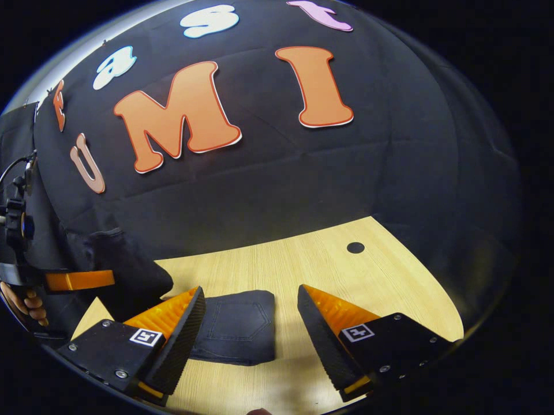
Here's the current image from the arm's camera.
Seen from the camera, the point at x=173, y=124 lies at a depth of 0.403 metres.
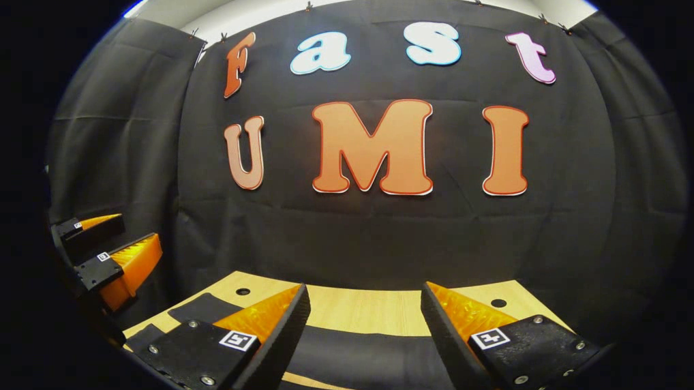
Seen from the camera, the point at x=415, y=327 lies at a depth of 0.489 metres.
